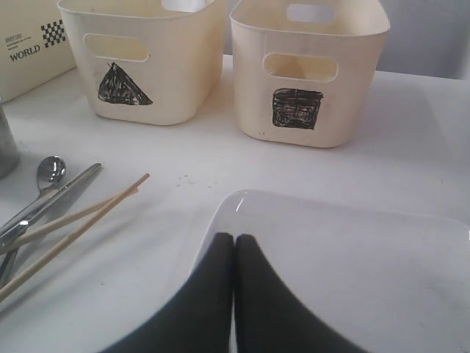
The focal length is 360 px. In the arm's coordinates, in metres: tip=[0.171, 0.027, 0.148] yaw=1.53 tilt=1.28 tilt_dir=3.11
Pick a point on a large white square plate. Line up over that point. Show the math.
Large white square plate: pixel (352, 265)
Spot straight below the gripper: below the picture
Offset right in the picture ≈ 0.102 m
Offset up in the picture ≈ 0.121 m
Picture right, in the arm's axes = (cos(yaw), sin(yaw)) = (cos(1.53), sin(1.53)) = (0.041, 0.999)
Picture up, in the arm's axes = (-sin(yaw), cos(yaw)) = (-0.999, 0.041)
Move = offset right × picture right + offset up × picture up = 0.102 × (0.041, 0.999) + 0.121 × (-0.999, 0.041) = (-0.117, 0.107) m
New position = tip + move = (0.171, 0.027) + (-0.117, 0.107) = (0.054, 0.134) m
Length of the move = √((-0.117)² + 0.107²) = 0.159 m
Lined up before the move (within 0.02 m)? 0.159 ≥ 0.02, so no
